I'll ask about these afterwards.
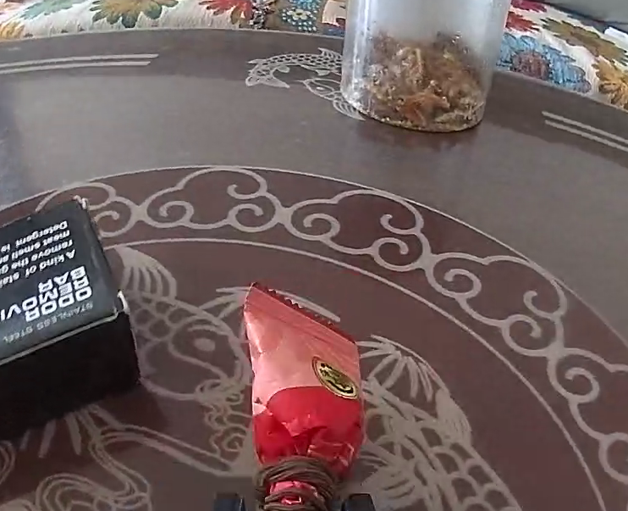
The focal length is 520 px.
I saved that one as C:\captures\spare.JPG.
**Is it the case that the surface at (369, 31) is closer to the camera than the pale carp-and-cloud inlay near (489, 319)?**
No

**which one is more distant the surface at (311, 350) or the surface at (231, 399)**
surface at (231, 399)

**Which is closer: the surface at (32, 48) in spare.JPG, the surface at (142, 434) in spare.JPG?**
surface at (142, 434) in spare.JPG

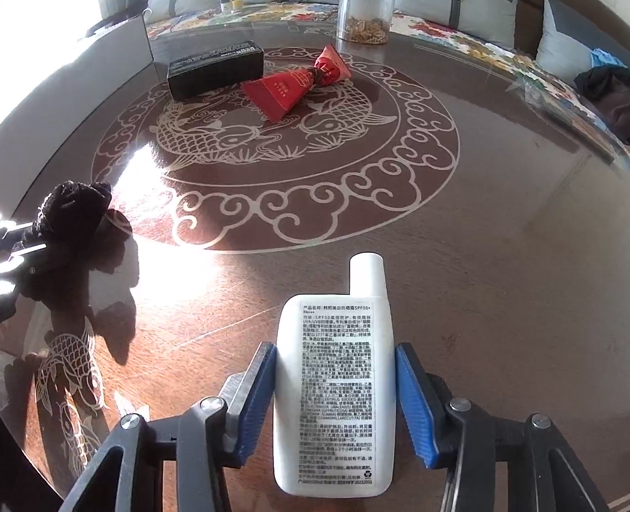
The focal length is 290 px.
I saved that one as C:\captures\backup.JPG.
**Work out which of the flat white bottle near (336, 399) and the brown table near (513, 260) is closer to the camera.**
flat white bottle

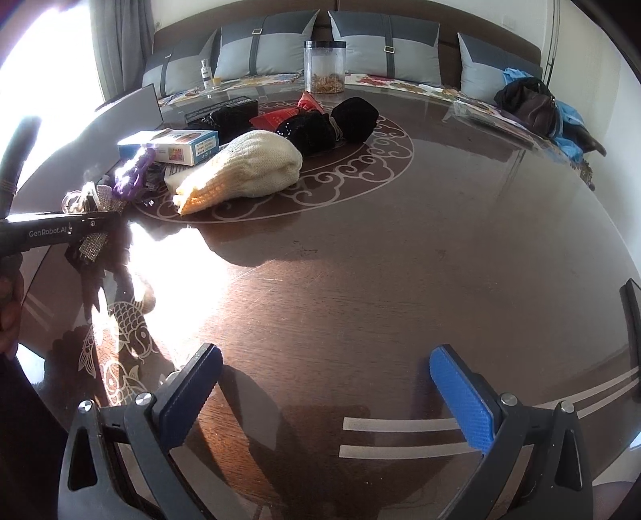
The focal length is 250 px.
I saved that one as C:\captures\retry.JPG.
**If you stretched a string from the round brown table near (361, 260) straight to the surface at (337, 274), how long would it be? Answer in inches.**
0.7

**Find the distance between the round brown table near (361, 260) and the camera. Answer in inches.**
5.8

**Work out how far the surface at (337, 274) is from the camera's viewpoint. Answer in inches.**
5.6

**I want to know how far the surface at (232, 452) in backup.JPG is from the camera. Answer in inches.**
2.4

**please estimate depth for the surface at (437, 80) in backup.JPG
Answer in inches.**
11.0

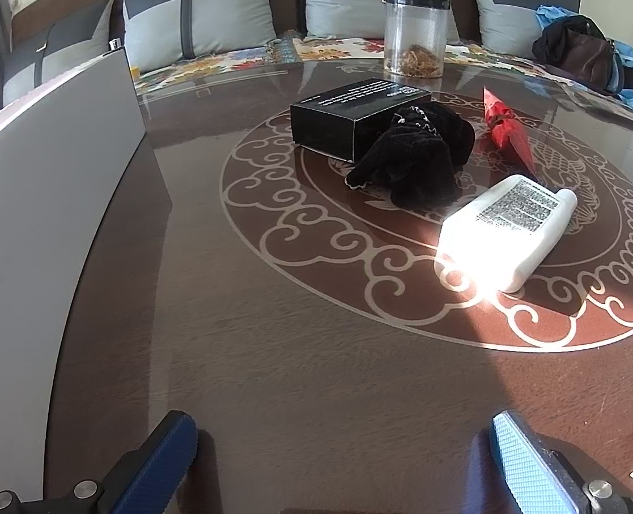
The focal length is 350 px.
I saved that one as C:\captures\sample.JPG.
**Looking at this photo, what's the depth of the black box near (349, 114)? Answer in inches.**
8.2

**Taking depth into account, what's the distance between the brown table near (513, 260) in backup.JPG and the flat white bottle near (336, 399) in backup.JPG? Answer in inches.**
5.7

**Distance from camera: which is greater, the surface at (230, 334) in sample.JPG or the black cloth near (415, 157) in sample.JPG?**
black cloth near (415, 157) in sample.JPG

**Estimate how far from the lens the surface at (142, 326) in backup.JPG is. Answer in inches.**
5.2

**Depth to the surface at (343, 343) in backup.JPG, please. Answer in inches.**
4.2

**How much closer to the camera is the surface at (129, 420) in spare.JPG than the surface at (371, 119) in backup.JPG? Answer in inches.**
3.2

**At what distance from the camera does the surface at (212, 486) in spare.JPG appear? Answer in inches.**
4.9

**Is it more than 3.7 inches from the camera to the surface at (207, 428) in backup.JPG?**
No

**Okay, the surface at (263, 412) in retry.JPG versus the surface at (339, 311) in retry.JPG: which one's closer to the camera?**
surface at (263, 412) in retry.JPG

